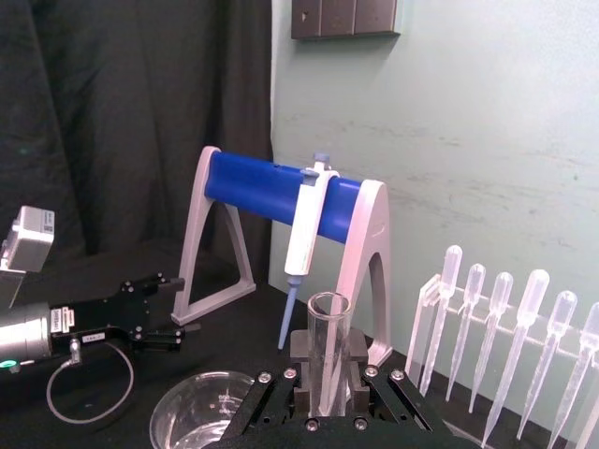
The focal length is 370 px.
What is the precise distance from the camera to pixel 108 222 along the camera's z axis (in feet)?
2.739

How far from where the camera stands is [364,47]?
788 mm

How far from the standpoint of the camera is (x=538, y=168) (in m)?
0.633

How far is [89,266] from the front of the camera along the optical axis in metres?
0.772

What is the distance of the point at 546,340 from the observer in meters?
0.310

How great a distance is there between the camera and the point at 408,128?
771 mm

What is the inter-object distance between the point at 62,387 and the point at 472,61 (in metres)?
0.816

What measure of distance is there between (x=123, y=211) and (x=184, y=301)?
0.372 metres

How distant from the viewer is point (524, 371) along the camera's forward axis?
2.378ft

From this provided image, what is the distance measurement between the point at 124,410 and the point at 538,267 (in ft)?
2.335

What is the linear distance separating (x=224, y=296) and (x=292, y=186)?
30.7 centimetres

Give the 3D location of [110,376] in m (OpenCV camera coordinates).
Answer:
(-0.249, 0.201, 0.484)

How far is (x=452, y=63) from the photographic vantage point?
682 millimetres

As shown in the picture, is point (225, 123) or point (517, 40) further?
point (225, 123)

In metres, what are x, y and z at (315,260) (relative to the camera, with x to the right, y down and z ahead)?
(0.050, 0.103, 1.083)

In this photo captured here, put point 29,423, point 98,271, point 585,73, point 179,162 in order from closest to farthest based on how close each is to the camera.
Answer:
point 29,423 < point 585,73 < point 98,271 < point 179,162

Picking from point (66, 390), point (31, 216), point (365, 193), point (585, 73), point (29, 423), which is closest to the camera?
point (31, 216)

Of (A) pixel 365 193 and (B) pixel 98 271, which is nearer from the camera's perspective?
(A) pixel 365 193

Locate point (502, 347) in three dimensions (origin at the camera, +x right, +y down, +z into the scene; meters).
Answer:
(0.433, 0.261, 0.779)

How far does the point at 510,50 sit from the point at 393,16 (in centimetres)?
21.9

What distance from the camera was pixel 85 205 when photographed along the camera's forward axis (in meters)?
0.789

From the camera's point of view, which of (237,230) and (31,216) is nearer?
(31,216)

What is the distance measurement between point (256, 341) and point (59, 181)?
0.513m
